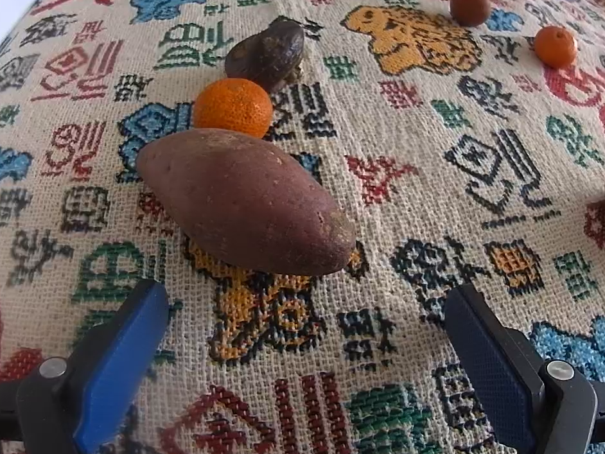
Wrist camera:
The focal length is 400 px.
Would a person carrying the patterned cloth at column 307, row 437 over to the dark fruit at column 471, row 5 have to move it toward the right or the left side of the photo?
Right
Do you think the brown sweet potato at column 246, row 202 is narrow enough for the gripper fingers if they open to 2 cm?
No
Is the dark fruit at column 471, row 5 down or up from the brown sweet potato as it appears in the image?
Up
